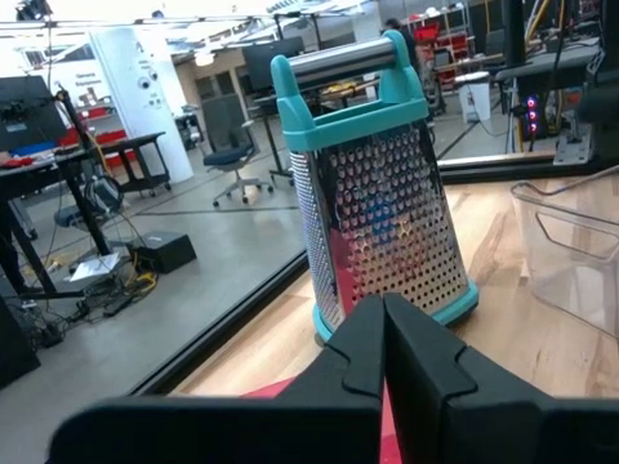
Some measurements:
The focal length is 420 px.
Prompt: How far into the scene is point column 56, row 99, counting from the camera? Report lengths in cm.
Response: 276.6cm.

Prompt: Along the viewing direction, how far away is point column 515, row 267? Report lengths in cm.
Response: 42.6cm.

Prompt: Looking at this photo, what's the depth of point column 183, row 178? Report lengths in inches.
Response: 206.7in.

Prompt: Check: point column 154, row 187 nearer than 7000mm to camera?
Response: Yes.

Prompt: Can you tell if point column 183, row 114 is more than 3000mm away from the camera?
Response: Yes.

